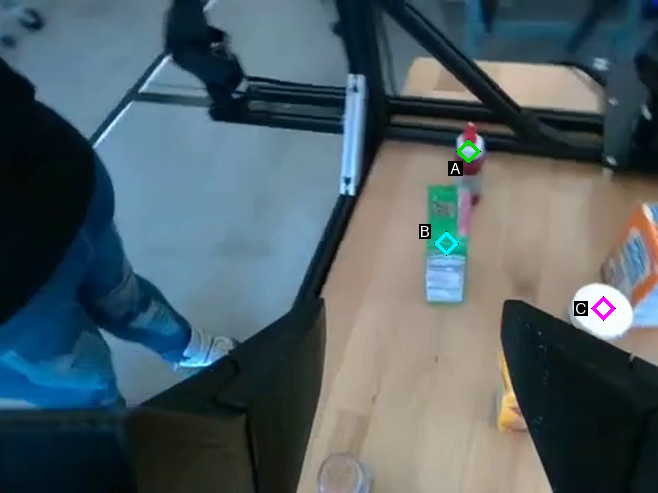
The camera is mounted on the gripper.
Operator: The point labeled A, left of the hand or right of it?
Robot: right
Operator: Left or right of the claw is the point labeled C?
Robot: right
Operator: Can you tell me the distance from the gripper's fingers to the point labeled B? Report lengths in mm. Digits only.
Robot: 287
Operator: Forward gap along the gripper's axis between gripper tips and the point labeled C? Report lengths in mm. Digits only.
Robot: 216
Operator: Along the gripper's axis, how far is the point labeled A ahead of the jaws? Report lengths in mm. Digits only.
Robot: 394
